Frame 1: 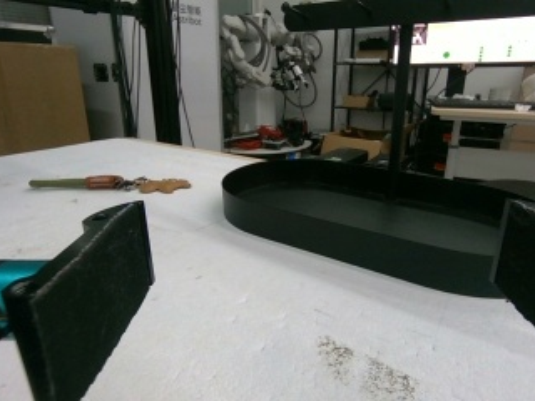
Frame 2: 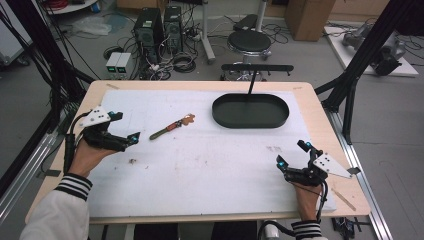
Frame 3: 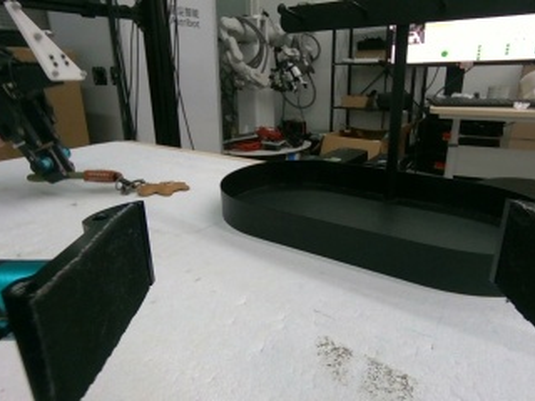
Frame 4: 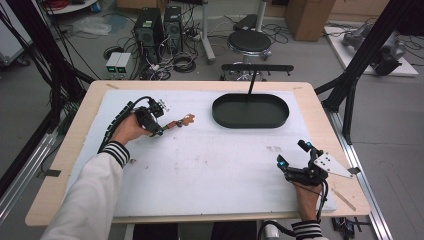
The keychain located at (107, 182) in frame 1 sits 17 inches from the camera.
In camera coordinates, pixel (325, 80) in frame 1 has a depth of 133 inches.
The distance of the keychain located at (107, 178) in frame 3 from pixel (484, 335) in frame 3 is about 15 inches.
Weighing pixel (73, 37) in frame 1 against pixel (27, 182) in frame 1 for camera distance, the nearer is pixel (27, 182) in frame 1.
